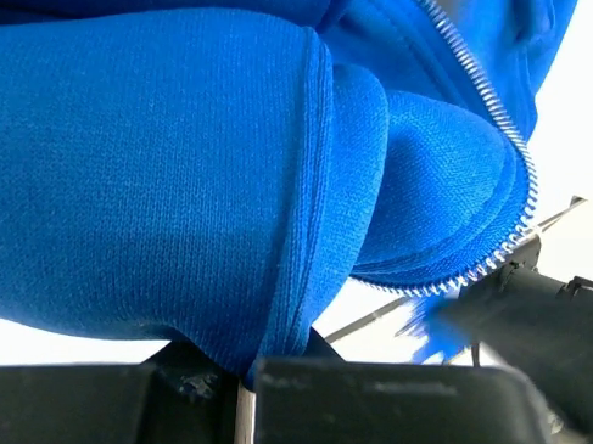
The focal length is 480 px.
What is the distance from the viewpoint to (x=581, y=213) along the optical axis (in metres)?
0.726

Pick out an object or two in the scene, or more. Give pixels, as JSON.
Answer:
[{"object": "pale zipper teeth", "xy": [493, 105]}]

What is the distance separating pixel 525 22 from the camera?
31.9 cm

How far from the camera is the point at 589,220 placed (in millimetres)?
734

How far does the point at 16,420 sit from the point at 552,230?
712 millimetres

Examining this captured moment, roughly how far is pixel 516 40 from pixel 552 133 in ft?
0.881

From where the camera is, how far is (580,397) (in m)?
0.198

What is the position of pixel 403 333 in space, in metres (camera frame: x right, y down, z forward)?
(0.093, 0.097, 0.416)

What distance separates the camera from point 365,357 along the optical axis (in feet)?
1.253

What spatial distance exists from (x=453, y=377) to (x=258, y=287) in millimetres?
51

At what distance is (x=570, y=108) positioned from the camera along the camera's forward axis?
0.570m

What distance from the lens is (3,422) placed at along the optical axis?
31mm

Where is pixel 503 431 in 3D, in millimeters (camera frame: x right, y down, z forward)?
(14, 14, 31)

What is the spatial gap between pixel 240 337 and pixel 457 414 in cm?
5.5

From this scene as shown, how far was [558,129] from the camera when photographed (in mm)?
560
